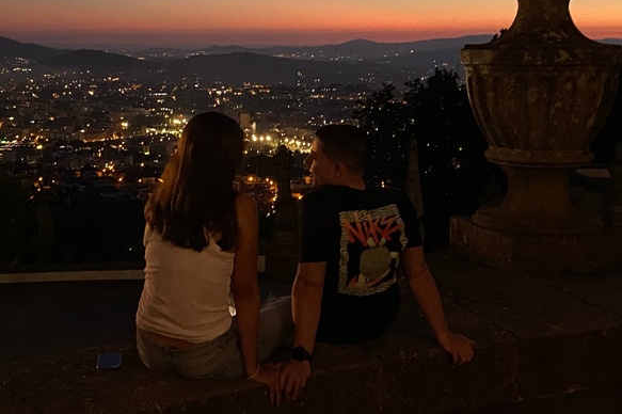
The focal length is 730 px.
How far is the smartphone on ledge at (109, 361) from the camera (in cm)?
244.9
